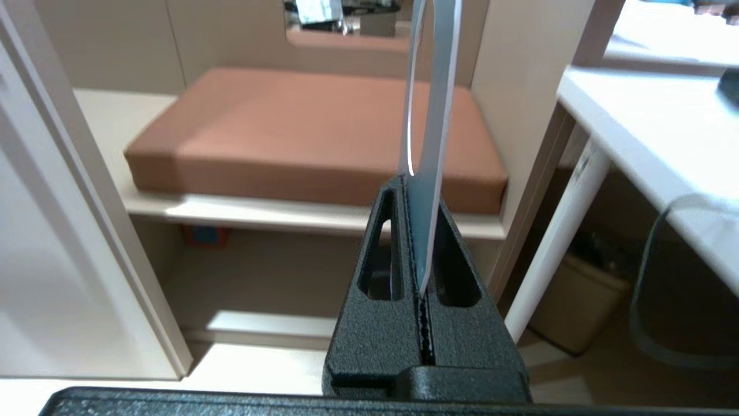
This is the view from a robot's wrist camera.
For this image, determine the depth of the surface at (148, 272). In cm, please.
66.1
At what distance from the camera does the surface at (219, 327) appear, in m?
0.879
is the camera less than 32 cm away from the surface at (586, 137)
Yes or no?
no
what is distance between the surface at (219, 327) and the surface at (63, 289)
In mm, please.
330
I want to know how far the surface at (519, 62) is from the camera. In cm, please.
63.9
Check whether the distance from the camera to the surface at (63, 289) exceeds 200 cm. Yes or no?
no
